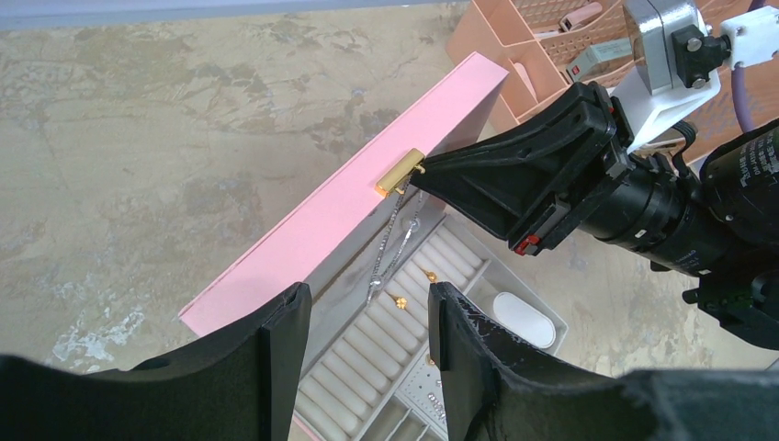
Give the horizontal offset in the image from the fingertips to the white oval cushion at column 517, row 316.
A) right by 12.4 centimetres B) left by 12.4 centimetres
A) right by 12.4 centimetres
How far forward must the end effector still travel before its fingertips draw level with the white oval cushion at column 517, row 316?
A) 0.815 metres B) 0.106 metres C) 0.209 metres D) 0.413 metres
B) 0.106 metres
